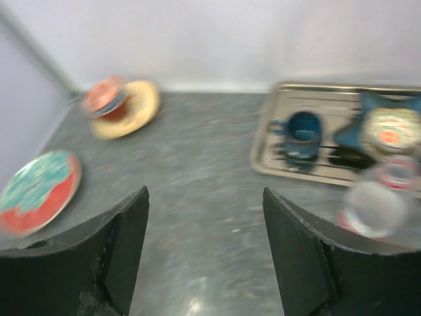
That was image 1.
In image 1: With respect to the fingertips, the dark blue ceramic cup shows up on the right side of the frame.
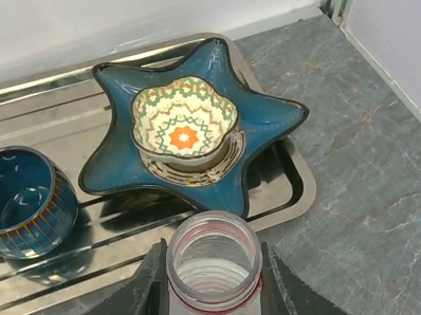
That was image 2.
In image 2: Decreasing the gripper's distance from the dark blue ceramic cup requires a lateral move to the left.
